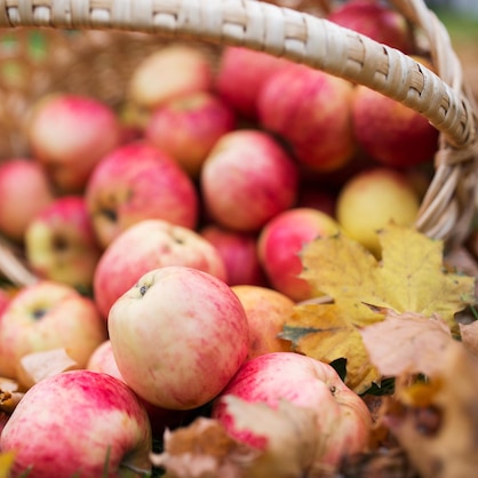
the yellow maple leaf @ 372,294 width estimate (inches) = 3.7
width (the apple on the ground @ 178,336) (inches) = 2.7
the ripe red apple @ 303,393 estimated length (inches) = 2.7
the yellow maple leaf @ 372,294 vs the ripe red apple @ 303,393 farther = yellow maple leaf
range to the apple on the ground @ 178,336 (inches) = 17.9
